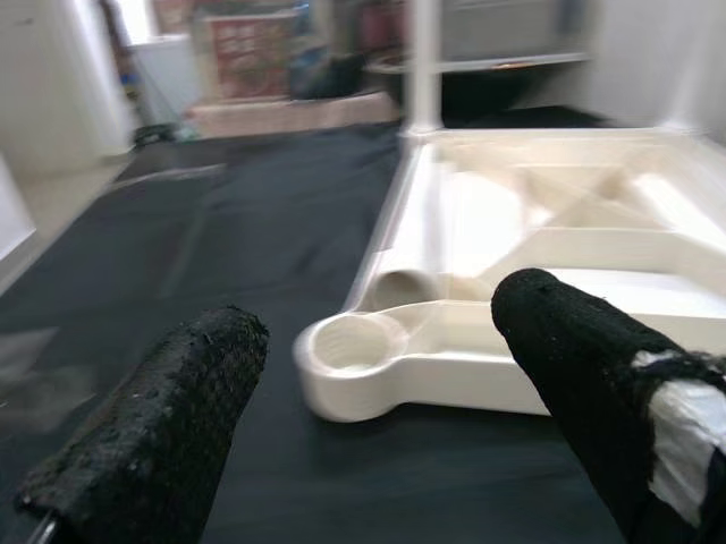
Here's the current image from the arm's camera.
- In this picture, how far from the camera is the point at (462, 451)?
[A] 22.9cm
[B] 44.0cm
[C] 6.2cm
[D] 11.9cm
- [A]
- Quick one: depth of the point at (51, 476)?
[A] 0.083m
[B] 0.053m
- [B]
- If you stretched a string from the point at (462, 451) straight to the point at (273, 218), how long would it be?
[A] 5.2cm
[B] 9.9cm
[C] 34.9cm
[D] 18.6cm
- [C]
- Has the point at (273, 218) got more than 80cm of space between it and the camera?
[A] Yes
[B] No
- [B]
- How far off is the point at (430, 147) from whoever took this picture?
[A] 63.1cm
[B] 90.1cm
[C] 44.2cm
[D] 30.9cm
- [A]
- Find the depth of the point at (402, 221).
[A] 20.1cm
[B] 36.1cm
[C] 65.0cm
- [B]
